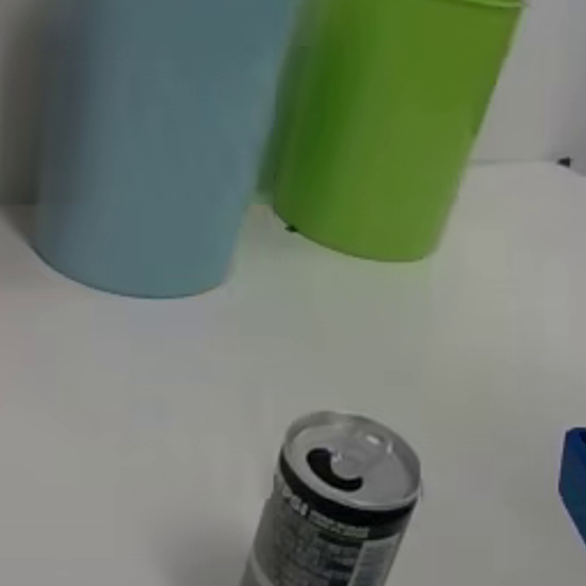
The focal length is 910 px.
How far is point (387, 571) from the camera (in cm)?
33.1
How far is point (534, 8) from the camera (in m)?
0.946
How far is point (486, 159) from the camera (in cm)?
102.9
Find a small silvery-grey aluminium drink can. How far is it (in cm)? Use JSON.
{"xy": [338, 509], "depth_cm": 31.2}
